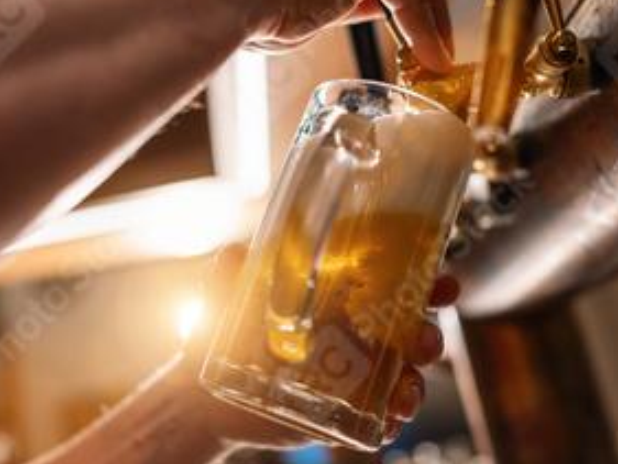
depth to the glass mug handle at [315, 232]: 22.7 inches
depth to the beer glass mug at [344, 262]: 23.3 inches
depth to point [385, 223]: 23.2 inches
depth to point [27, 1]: 19.4 inches
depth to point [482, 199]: 31.3 inches
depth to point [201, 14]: 20.1 inches
